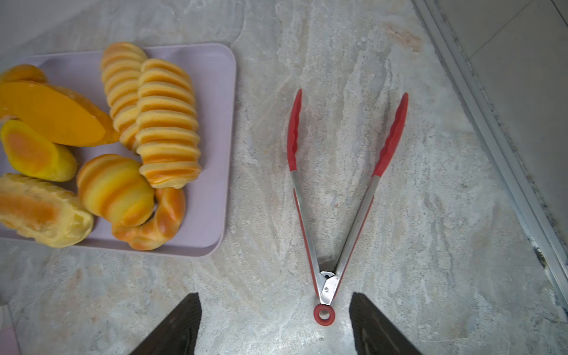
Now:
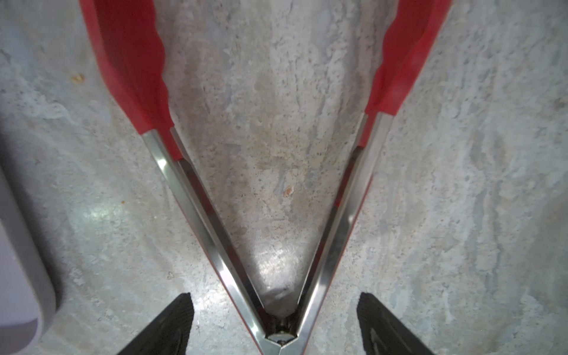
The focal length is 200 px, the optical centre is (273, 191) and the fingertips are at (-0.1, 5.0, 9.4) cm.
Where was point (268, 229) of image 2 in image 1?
[325, 222]
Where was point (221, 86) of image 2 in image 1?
[315, 160]
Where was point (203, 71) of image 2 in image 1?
[309, 155]
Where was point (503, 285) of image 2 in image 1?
[459, 282]
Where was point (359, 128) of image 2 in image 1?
[369, 181]
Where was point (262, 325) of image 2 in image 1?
[319, 267]
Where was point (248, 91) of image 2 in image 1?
[325, 163]
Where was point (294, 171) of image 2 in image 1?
[340, 197]
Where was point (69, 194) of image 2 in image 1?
[245, 191]
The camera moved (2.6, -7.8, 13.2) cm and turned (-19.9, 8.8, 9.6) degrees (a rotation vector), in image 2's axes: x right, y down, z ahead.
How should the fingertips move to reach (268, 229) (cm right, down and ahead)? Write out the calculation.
In image 1: (325, 222)
Lens distortion: small
With the camera's turn undone = (325, 222) rotated by (19.9, -8.8, -9.6) degrees = (292, 146)
Disparity in y = 146 - 229 = -83 px
Pixels from centre = 146 - 191 = -45 px
Depth = (focal length × move down - pixels from centre × move ahead) / disparity = (200 × (-7.8) - (-45) × 13.2) / (-83) = (-1560 - (-594)) / (-83) = -966 / (-83) = 11.6 cm
Right of the camera = (x - centre x) × depth / focal length = (268 - 273) × 11.6 / 200 = -0.3 cm
Down from the camera = (y - centre y) × depth / focal length = (229 - 191) × 11.6 / 200 = 2.2 cm
From the fingertips = (right, down, depth) - fingertips = (-0.3, 2.2, 11.6) - (-0.1, 5.0, 9.4) = (-0.2, -2.8, 2.2) cm
Between the fingers? no
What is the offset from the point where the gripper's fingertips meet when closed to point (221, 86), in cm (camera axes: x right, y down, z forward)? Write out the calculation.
In image 1: (315, 160)
Lens distortion: small
With the camera's turn undone = (315, 160) rotated by (19.9, -8.8, -9.6) degrees = (274, 78)
Disparity in x = 274 - 221 = 53 px
Pixels from centre = 274 - 273 = 1 px
Depth = (focal length × move right - pixels from centre × move ahead) / disparity = (200 × 2.6 - 1 × 13.2) / 53 = (520 - 13.2) / 53 = 506.8 / 53 = 9.6 cm
Right of the camera ≈ -2.5 cm
Down from the camera ≈ -4.7 cm
From the fingertips = (right, down, depth) - fingertips = (-2.5, -4.7, 9.6) - (-0.1, 5.0, 9.4) = (-2.4, -9.7, 0.2) cm
Between the fingers? no
